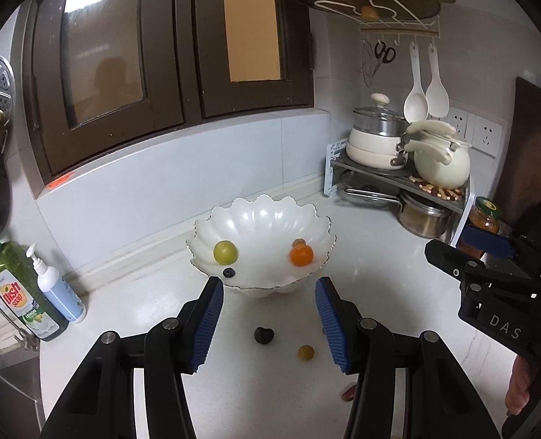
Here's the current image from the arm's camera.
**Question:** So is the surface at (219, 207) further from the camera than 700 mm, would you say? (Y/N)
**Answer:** N

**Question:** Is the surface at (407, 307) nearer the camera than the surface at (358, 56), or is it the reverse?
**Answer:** the surface at (407, 307)

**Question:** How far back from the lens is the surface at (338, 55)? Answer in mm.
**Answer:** 504 mm

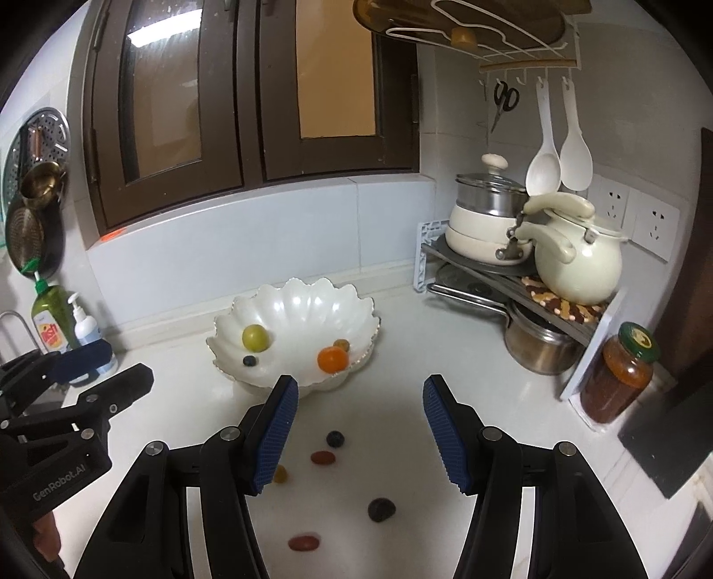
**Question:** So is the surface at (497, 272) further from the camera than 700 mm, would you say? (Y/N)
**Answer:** N

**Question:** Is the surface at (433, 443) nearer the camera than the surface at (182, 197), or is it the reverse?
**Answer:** the surface at (433, 443)

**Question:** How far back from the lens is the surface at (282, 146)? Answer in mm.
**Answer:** 468 mm

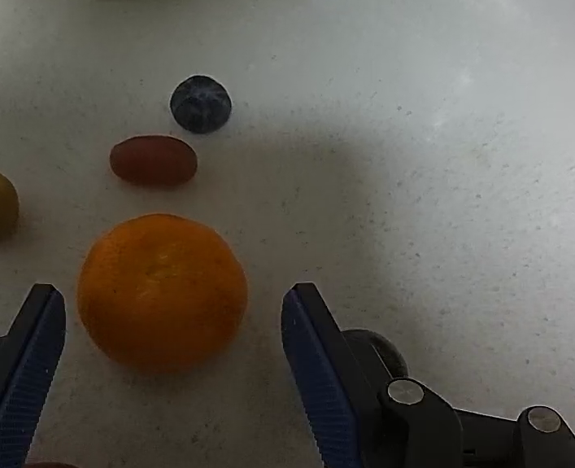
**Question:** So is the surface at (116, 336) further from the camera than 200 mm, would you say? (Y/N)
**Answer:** N

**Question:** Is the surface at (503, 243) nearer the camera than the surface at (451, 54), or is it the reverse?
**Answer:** the surface at (503, 243)

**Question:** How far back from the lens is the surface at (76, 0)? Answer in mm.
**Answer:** 208 mm

